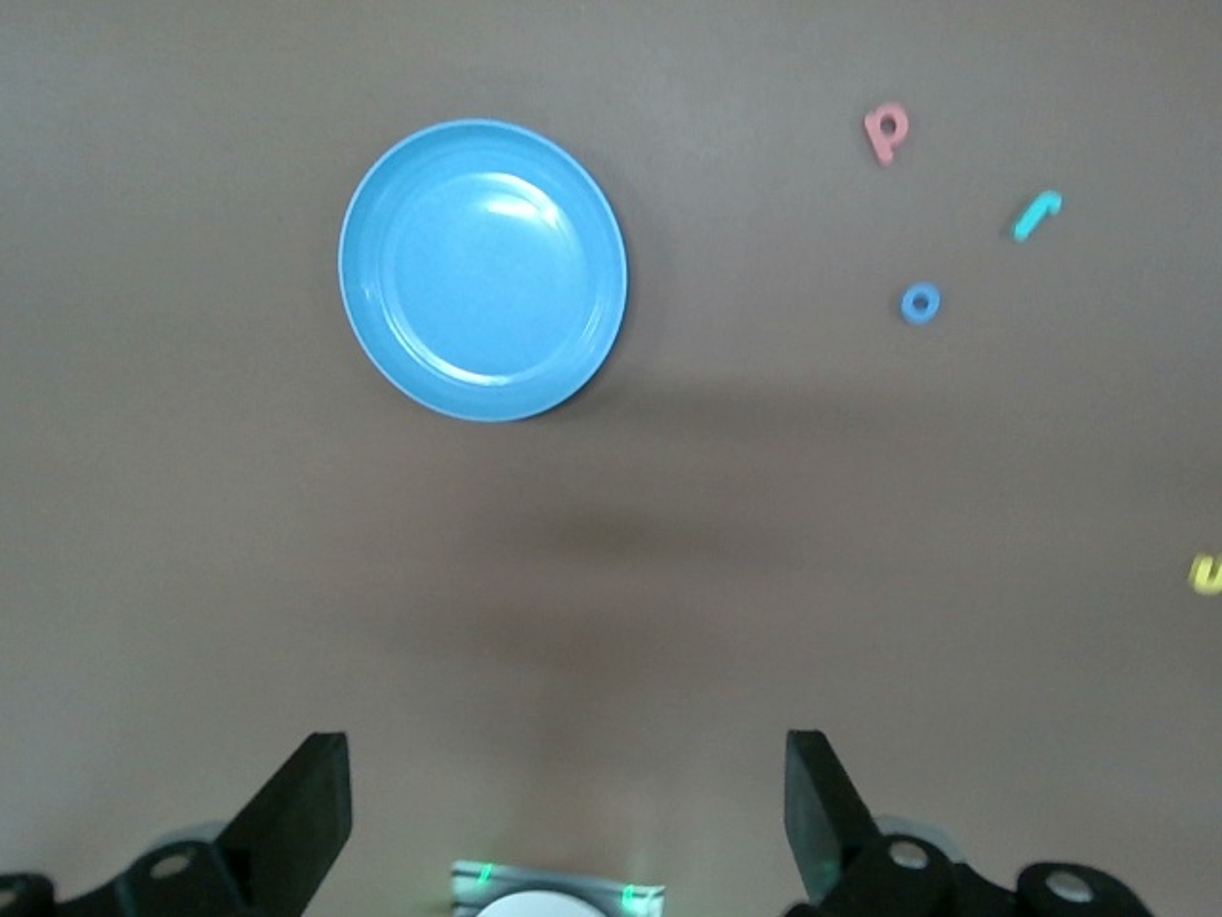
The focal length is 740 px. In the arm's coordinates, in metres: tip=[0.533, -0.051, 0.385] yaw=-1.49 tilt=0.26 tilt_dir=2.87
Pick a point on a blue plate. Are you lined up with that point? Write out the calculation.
Blue plate: at (484, 270)
Where the gripper would land: (650, 378)
Error right in the image ≈ -0.115 m
Error up in the image ≈ 0.078 m
Image right, in the arm's axes = (cos(yaw), sin(yaw)) = (cos(-1.49), sin(-1.49)) = (0.081, -0.997)
Image up, in the arm's axes = (-sin(yaw), cos(yaw)) = (0.997, 0.081)
Move = error right × image right + error up × image up = -0.115 × (0.081, -0.997) + 0.078 × (0.997, 0.081) = (0.068, 0.121) m
Goal = tip + move = (0.533, -0.051) + (0.068, 0.121) = (0.601, 0.070) m
Length of the move = √(0.068² + 0.121²) = 0.139 m
Lined up (within 0.02 m)? 0.139 ≥ 0.02, so no
